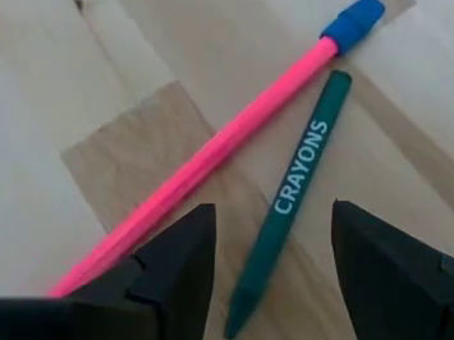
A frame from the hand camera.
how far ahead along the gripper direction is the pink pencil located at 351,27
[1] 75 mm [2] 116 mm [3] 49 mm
3
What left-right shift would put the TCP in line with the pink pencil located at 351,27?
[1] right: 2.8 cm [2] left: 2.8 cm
1
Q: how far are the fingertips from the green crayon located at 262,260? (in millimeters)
15 mm
